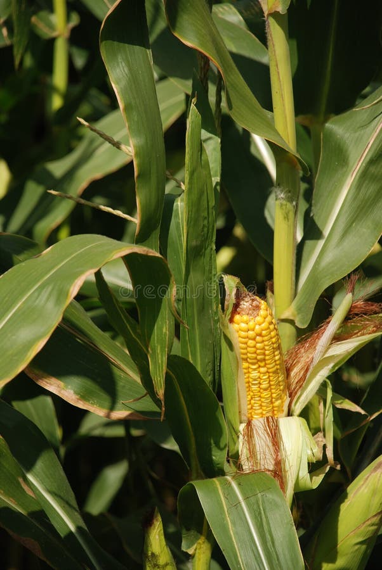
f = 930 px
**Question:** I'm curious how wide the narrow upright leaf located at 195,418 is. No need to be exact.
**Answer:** Roughly 62 mm.

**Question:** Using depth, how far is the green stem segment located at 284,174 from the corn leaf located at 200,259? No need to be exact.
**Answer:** Roughly 175 mm.

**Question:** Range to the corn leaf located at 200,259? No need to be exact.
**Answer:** Roughly 1043 mm.

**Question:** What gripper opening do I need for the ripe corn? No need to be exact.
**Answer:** Roughly 47 mm.

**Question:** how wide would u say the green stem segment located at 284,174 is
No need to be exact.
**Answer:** Roughly 25 mm.

